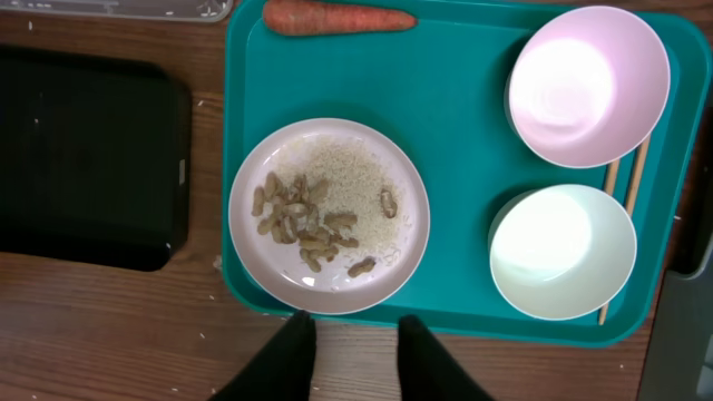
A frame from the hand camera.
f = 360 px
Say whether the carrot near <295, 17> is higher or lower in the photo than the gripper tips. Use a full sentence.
In the photo, the carrot near <295, 17> appears higher than the gripper tips.
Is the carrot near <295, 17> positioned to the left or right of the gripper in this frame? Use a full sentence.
Measured against the claw, the carrot near <295, 17> lies left.
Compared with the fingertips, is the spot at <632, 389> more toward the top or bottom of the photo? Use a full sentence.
The spot at <632, 389> is closer to the bottom edge than the fingertips.
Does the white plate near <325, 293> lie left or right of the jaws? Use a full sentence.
To center on the white plate near <325, 293>, the arm must translate left.
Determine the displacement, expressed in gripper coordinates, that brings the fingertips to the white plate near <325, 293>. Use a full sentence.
In the gripper frame, the offset from the fingertips to the white plate near <325, 293> is 3.2 cm to the left, 17.0 cm down and 21.4 cm forward.
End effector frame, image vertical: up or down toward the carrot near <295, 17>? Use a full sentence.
Judging by the wrist camera, the tool tip reaches alignment with the carrot near <295, 17> by moving up.
